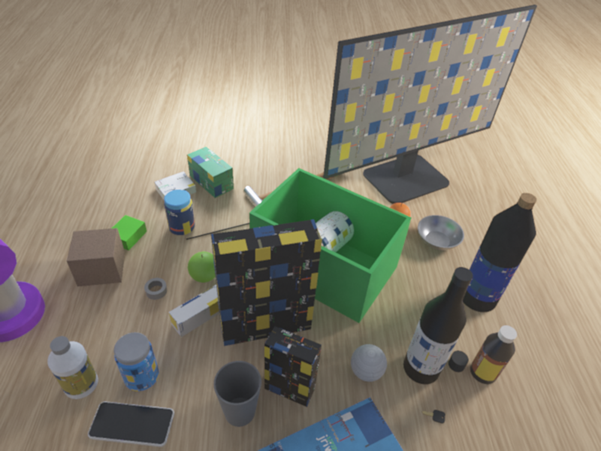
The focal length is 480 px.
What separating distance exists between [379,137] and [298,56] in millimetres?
889

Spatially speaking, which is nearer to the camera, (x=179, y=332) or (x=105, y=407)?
(x=105, y=407)

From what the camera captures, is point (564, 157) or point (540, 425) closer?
point (540, 425)

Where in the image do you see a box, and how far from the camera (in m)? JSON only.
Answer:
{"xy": [175, 183], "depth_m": 1.334}

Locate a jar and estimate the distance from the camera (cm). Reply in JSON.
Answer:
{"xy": [179, 212], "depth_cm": 117.0}

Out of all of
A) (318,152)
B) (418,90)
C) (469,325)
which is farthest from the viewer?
(318,152)

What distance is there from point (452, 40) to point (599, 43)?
1.545 m

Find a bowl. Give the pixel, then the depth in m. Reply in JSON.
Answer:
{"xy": [440, 232], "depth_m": 1.286}

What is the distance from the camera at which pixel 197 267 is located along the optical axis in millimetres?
1085

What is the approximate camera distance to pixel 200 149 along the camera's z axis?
136.8 centimetres

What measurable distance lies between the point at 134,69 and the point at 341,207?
1.131m

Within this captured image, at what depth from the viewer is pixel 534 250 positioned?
1.262 meters

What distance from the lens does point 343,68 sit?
105.6cm

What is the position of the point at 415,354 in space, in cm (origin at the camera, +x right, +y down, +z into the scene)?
(22.2, 24.8, 93.1)

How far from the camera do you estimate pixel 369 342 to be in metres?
1.038

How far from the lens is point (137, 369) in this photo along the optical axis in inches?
34.39

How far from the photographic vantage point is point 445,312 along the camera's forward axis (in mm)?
834

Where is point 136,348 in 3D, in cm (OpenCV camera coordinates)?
(-29.7, 22.2, 87.4)

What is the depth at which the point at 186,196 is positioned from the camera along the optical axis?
3.880 ft

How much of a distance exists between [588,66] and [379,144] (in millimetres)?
1375
